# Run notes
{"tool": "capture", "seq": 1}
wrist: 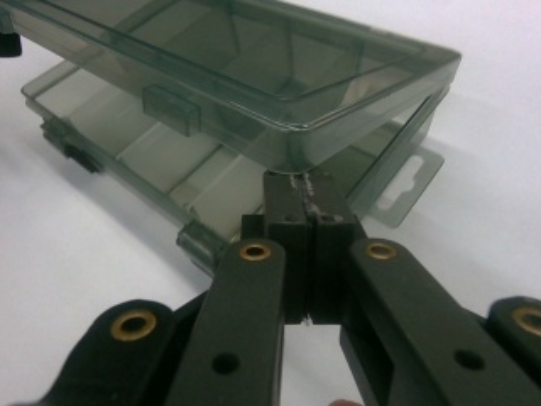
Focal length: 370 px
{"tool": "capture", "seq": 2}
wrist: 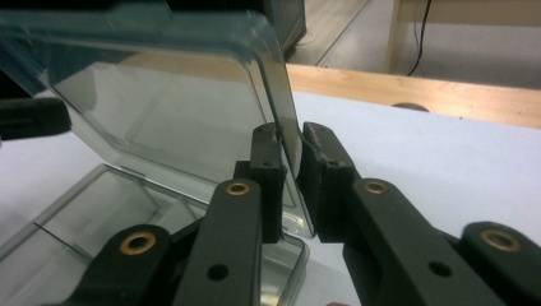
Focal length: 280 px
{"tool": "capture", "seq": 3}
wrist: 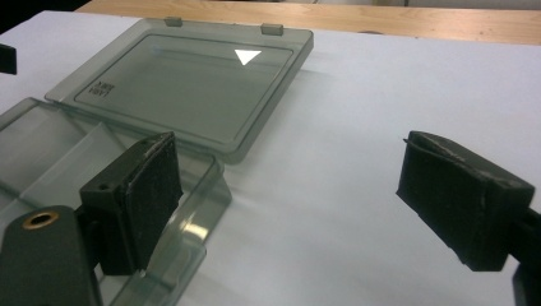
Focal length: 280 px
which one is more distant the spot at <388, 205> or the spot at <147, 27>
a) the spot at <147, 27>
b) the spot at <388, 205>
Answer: a
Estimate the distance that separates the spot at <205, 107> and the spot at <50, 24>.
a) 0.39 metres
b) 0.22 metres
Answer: a
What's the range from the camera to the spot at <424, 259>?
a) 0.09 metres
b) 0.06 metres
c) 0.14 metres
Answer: c
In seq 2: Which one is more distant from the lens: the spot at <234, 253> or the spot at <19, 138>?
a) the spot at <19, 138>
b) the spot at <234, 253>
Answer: a
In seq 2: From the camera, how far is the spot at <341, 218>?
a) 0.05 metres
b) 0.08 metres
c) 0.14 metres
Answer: b
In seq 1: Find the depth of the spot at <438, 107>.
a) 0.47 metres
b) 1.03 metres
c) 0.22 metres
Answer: c
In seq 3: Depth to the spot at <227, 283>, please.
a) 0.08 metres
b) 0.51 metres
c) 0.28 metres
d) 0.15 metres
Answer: d
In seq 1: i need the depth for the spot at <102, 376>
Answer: 0.05 metres
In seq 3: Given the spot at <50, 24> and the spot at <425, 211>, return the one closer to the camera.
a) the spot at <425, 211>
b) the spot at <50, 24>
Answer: a
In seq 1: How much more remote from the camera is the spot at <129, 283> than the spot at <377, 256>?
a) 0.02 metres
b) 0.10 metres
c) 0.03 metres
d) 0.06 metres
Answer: b
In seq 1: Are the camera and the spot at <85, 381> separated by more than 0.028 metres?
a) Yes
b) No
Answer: a
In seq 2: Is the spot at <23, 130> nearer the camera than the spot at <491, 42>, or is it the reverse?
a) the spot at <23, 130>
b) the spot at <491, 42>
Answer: a
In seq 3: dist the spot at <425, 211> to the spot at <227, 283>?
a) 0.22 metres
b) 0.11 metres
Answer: b
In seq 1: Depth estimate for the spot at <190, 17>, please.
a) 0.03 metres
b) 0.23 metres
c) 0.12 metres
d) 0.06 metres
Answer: b
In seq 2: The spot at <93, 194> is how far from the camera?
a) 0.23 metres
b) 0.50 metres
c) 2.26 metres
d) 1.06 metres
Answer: a
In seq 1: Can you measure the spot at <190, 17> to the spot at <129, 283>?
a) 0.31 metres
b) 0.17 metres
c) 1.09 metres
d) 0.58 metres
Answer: b
